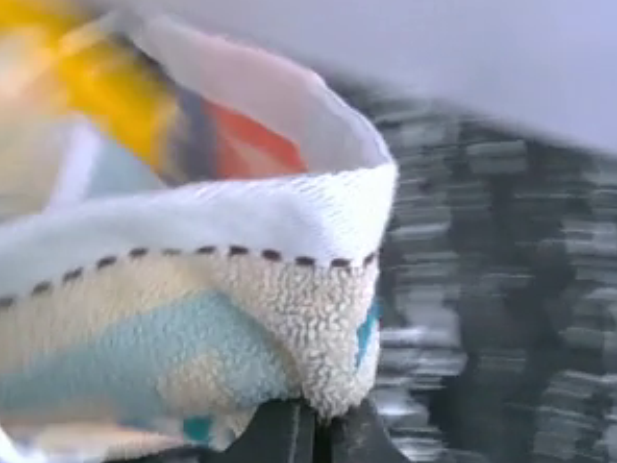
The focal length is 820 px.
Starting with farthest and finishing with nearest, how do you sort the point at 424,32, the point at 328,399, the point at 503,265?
the point at 503,265, the point at 424,32, the point at 328,399

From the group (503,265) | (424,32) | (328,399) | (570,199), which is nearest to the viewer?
(328,399)

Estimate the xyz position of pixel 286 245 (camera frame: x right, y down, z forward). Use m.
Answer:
(-0.003, 0.002, 0.125)

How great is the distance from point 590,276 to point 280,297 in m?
0.573

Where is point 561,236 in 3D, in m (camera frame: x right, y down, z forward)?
(0.203, 0.005, 0.647)

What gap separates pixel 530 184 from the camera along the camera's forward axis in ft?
2.126

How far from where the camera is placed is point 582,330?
630 millimetres

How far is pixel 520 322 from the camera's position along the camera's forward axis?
0.606 m

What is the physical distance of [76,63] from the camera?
47.5 centimetres

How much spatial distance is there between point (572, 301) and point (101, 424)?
552mm

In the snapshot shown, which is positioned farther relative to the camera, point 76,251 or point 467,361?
point 467,361

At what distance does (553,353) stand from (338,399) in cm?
52.7

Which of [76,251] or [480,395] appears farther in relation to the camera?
[480,395]

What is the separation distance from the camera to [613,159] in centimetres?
69.6

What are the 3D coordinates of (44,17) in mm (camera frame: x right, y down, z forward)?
(-148, -119, 470)

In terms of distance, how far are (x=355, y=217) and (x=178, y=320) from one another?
33mm

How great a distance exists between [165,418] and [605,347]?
0.568 m

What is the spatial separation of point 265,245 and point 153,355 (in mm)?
27

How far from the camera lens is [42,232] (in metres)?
0.135

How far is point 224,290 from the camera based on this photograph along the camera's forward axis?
0.129 metres

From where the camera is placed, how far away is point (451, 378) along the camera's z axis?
567 mm

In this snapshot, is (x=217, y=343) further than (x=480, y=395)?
No

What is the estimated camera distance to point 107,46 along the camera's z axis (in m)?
0.525
